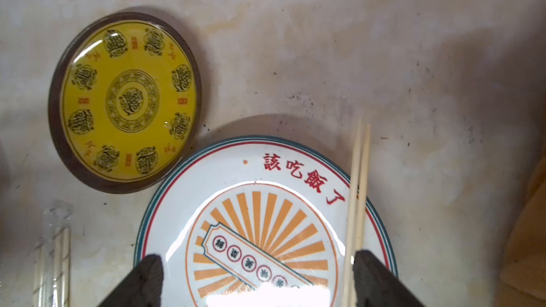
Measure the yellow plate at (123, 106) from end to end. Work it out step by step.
True size ≈ 15.9 cm
Edge pixels: (124, 12), (124, 192)
Apparent size = 192 − 12 = 180 px
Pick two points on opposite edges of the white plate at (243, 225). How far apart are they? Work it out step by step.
True size ≈ 17.3 cm
Edge pixels: (135, 250), (344, 250)
Apparent size = 344 − 135 = 209 px
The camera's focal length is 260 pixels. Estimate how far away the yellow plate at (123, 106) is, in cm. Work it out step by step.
Distance = focal length × true size / apparent size = 260 × 15.9 / 180 = 23.0 cm
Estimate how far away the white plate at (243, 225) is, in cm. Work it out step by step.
Distance = focal length × true size / apparent size = 260 × 17.3 / 209 = 21.5 cm
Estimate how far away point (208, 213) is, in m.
0.231
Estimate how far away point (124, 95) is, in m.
0.256
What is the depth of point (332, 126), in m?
0.223
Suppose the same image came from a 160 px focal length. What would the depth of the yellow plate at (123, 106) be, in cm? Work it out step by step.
Distance = focal length × true size / apparent size = 160 × 15.9 / 180 = 14.1 cm
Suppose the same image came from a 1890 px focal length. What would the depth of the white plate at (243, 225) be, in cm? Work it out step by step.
Distance = focal length × true size / apparent size = 1890 × 17.3 / 209 = 156.4 cm
